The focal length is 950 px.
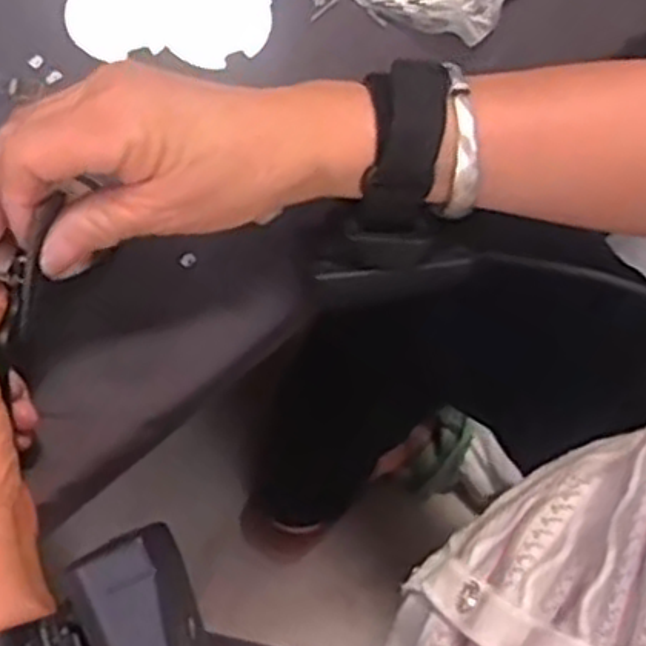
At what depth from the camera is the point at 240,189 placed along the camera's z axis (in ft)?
1.116

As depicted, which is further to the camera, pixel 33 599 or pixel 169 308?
pixel 169 308

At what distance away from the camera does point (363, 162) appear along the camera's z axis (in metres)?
0.353

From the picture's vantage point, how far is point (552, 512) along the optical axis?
372mm

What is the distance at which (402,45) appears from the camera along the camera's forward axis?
18.48 inches

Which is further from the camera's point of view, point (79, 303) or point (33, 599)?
point (79, 303)

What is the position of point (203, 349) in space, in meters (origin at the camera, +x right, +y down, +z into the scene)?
(-0.052, 0.012, 0.415)

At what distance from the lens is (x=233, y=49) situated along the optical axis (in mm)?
463

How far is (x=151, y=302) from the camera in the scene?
0.417 m

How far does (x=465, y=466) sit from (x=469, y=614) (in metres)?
0.488

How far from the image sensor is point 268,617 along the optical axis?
0.834 metres

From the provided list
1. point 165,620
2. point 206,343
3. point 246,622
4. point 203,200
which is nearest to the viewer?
point 165,620

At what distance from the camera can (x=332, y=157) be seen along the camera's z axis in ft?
1.136

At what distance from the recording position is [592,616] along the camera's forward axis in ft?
1.022

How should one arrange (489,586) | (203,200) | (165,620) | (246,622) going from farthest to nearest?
(246,622)
(489,586)
(203,200)
(165,620)

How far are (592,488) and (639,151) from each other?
13.0cm

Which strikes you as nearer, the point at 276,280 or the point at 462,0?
the point at 276,280

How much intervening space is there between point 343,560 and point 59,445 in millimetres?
493

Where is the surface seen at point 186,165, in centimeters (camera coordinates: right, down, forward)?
(-4.8, -5.6, 32.9)

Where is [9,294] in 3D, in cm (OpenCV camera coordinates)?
(-11.9, -1.1, 35.4)

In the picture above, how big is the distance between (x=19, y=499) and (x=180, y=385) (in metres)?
0.099

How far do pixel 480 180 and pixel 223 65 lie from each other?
0.158 meters

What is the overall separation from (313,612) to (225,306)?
0.489 metres
